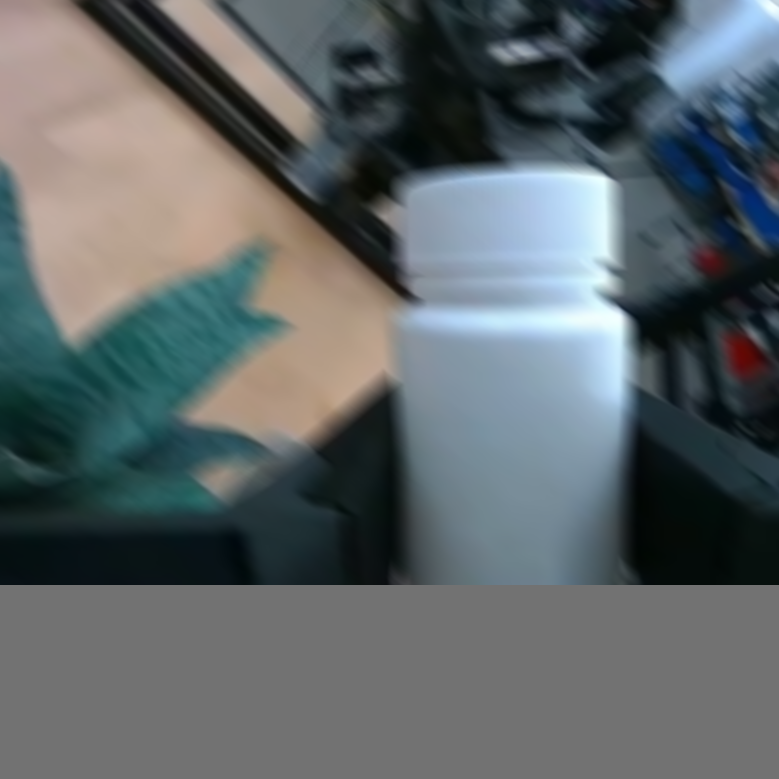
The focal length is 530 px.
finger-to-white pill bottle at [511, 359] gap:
36 millimeters
